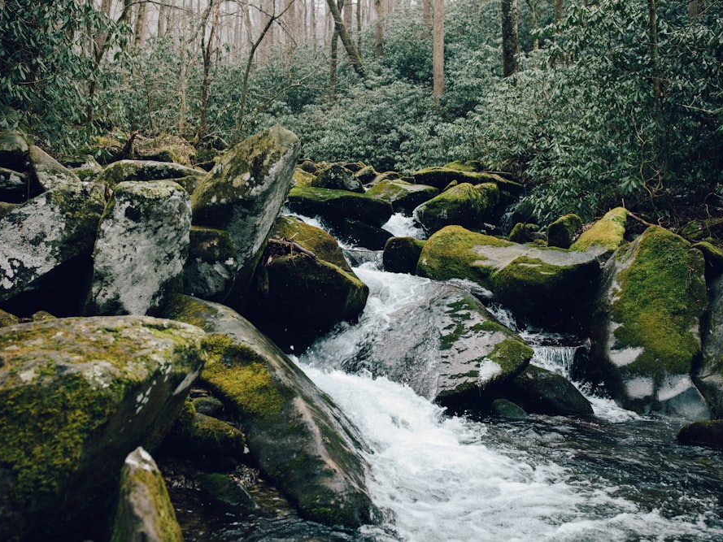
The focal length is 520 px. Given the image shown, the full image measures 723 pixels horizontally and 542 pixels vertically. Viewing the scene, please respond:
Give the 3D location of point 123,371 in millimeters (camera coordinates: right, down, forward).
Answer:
(-1268, 537, 2807)

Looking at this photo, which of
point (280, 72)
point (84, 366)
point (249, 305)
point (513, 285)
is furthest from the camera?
point (280, 72)

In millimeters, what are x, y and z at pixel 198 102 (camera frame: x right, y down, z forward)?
(-6078, -6266, 19572)

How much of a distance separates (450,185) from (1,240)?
11.7m

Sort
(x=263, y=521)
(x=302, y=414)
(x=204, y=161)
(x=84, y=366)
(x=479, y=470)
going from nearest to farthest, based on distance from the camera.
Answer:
(x=84, y=366) < (x=263, y=521) < (x=302, y=414) < (x=479, y=470) < (x=204, y=161)

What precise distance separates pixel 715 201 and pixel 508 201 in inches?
209

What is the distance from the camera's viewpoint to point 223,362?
4791 mm

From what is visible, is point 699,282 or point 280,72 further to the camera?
point 280,72

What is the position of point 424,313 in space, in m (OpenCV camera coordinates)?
(0.98, 0.66, 8.16)

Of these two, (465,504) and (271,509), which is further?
(465,504)

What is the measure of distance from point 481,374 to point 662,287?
3.16 meters

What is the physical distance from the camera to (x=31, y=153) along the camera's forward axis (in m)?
8.12

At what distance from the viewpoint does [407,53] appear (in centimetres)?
2406

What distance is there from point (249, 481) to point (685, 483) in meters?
4.00

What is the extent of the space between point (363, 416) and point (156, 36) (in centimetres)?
2172

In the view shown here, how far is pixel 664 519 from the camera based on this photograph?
4.23m

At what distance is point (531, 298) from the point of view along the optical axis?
8.87m

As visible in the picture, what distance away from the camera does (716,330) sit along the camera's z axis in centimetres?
701

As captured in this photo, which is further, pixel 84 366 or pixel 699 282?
pixel 699 282

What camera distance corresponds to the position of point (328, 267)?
7.64 metres

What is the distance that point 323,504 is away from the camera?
3.79 meters

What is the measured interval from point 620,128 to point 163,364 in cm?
1066

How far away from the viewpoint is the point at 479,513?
437cm
